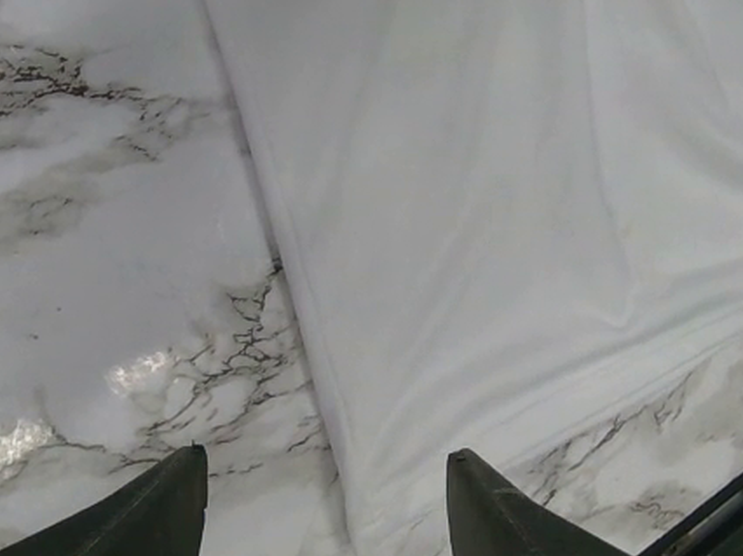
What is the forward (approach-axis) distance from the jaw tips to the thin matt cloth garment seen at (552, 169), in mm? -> Around 132 mm.
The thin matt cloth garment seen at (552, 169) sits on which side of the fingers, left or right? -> Right.
